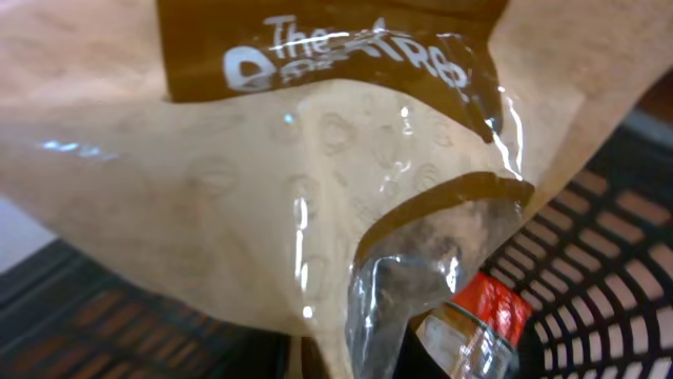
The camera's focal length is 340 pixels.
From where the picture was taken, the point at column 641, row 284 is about 23 cm away.
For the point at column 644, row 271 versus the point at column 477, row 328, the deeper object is the point at column 477, row 328.
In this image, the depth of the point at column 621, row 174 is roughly 21 cm.
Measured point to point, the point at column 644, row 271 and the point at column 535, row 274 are 9 cm apart.
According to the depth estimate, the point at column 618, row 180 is 22 cm from the camera.
